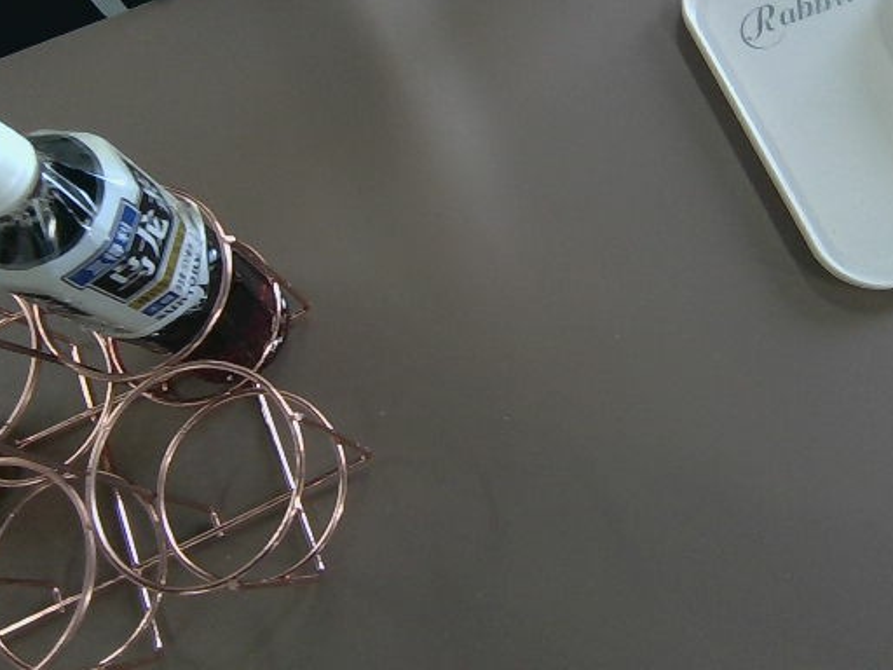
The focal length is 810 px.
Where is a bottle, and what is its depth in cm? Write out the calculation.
Location: (74, 229)
Endpoints: (65, 314), (138, 167)
Size in the image = √((138 - 65)² + (314 - 167)²) = 164 px
Real size ≈ 6.0 cm
Distance from the camera = focal length × real size / size in the image = 810 × 6.0 / 164 = 29.6 cm
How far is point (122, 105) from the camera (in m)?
0.51
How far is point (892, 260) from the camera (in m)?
0.43
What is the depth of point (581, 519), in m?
0.40
